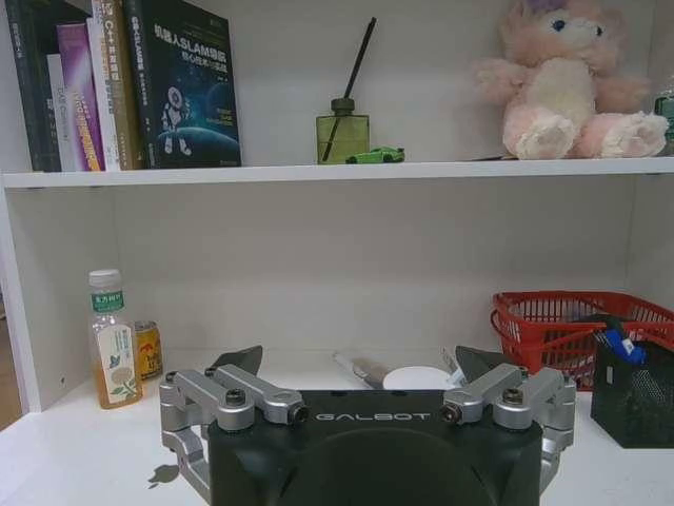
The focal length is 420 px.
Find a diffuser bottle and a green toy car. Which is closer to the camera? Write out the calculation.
Diffuser bottle: at (342, 131), depth ≈ 70.0 cm
Green toy car: at (376, 155), depth ≈ 52.2 cm
Comparison: 52.2 < 70.0
Closer to the camera: green toy car
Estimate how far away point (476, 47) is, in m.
0.702
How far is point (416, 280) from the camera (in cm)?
78.1
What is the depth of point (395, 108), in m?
0.728
